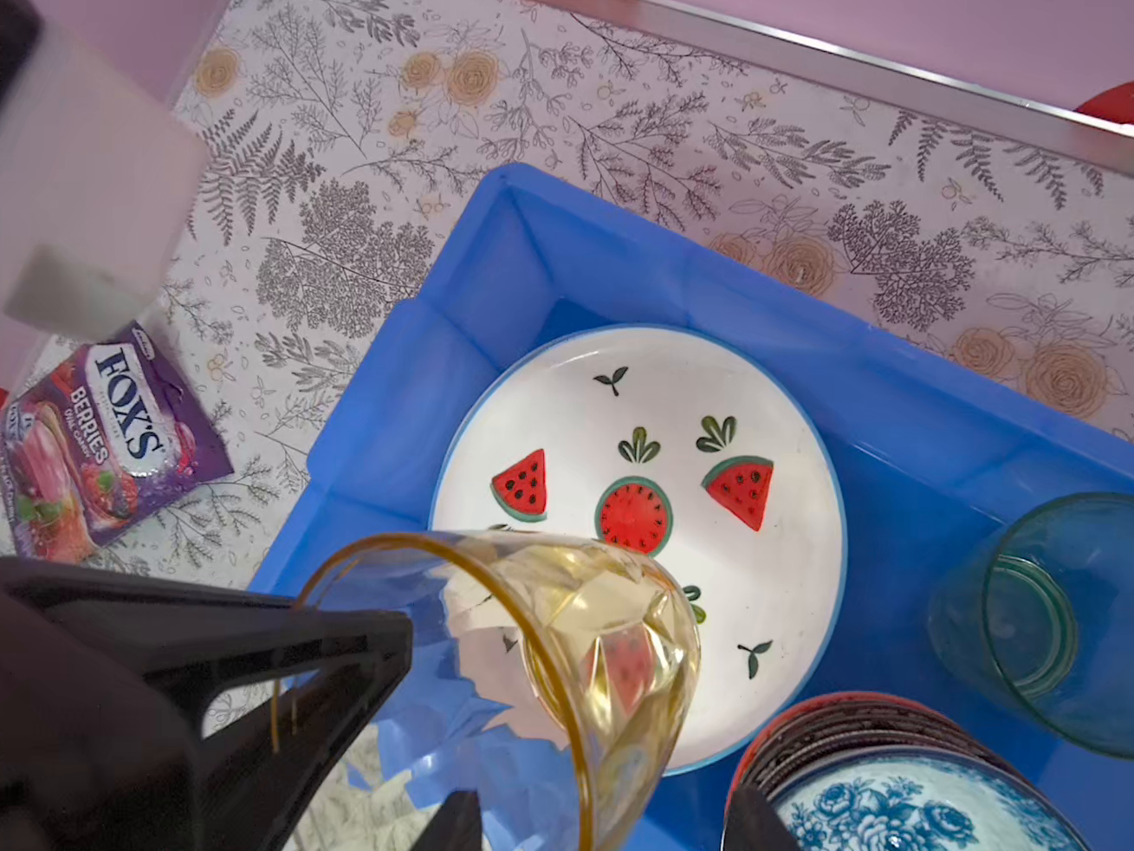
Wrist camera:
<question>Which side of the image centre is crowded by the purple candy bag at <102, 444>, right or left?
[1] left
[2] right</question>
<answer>[1] left</answer>
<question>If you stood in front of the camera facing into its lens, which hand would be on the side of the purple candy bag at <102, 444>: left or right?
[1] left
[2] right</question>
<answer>[2] right</answer>
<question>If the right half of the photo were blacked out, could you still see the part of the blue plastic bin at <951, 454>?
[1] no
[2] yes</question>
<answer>[1] no</answer>
